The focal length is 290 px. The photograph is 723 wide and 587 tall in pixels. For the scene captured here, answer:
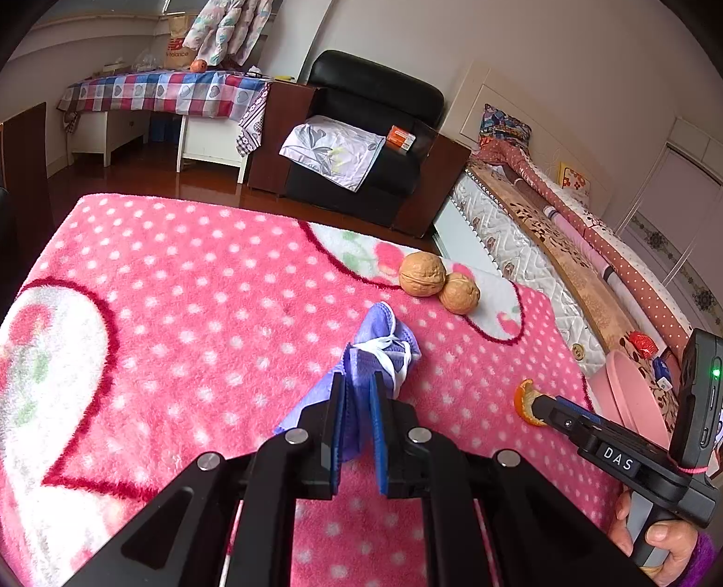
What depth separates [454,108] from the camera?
1453 mm

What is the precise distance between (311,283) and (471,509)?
0.17 meters

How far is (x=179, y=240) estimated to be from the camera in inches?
6.54

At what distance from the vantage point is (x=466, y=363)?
19.8cm

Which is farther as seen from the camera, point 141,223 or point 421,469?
point 141,223

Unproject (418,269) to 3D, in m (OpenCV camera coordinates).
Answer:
(0.042, -0.018, 0.212)

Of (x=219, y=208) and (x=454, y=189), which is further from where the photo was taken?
(x=454, y=189)

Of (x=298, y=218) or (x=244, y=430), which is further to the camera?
(x=298, y=218)

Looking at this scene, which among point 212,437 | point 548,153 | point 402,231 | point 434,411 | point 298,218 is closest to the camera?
point 212,437

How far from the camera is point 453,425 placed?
0.16 metres

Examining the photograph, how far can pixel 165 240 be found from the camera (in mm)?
161

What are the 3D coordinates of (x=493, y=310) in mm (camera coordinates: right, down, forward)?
(129, 16, 262)

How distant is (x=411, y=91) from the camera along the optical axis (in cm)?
137.0

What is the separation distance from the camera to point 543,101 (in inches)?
53.48

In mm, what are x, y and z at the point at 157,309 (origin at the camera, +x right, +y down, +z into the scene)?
(-113, 7, 130)

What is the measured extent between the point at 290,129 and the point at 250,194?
36.2 centimetres

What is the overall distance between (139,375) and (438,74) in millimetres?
2036

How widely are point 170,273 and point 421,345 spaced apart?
6.79 inches

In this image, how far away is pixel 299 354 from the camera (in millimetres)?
152

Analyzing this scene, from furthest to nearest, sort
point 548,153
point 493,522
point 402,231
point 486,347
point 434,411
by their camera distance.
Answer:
point 548,153, point 402,231, point 486,347, point 434,411, point 493,522

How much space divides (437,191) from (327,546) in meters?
1.36

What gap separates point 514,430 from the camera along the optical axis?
0.17 m

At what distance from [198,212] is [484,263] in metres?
0.98
